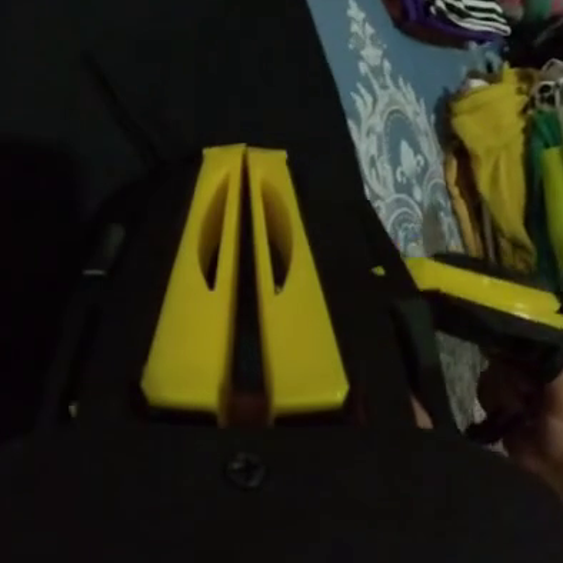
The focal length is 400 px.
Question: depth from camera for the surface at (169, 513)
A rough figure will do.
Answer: 0.05 meters

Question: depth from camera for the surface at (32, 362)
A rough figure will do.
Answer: 0.14 meters

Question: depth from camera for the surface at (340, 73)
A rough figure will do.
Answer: 0.30 meters

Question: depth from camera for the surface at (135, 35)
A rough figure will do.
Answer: 0.16 meters

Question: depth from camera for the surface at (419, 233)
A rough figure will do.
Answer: 0.39 meters

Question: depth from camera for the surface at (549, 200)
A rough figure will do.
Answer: 0.43 meters

